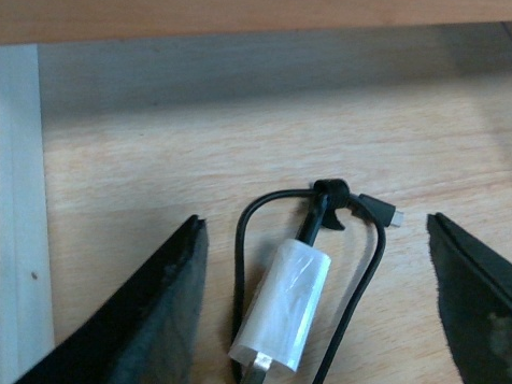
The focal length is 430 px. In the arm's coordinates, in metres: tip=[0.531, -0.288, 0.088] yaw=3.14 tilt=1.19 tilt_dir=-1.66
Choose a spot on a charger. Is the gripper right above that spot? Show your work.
Charger: at (282, 306)
Going straight down, the gripper lands at: (245, 324)
Offset right in the picture ≈ 0.015 m
Offset up in the picture ≈ 0.007 m
Picture right, in the arm's axes = (cos(yaw), sin(yaw)) = (cos(3.14), sin(3.14)) = (-1.000, 0.002)
Picture up, in the arm's axes = (-sin(yaw), cos(yaw)) = (-0.002, -1.000)
Move = offset right · picture right + offset up · picture up = 0.015 · (-1.000, 0.002) + 0.007 · (-0.002, -1.000) = (-0.015, -0.007) m
Target = tip + move = (0.531, -0.288) + (-0.015, -0.007) = (0.516, -0.295) m
Length of the move = √((-0.015)² + (-0.007)²) = 0.017 m
Lined up (within 0.02 m)? 0.017 < 0.02, so yes
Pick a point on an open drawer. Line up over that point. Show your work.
Open drawer: at (251, 144)
Going straight down, the gripper lands at: (245, 324)
Offset right in the picture ≈ 0.004 m
Offset up in the picture ≈ 0.107 m
Picture right, in the arm's axes = (cos(yaw), sin(yaw)) = (cos(3.14), sin(3.14)) = (-1.000, 0.002)
Picture up, in the arm's axes = (-sin(yaw), cos(yaw)) = (-0.002, -1.000)
Move = offset right · picture right + offset up · picture up = 0.004 · (-1.000, 0.002) + 0.107 · (-0.002, -1.000) = (-0.004, -0.107) m
Target = tip + move = (0.531, -0.288) + (-0.004, -0.107) = (0.527, -0.395) m
Length of the move = √((-0.004)² + (-0.107)²) = 0.107 m
Already lined up (within 0.02 m)? 0.107 ≥ 0.02, so no
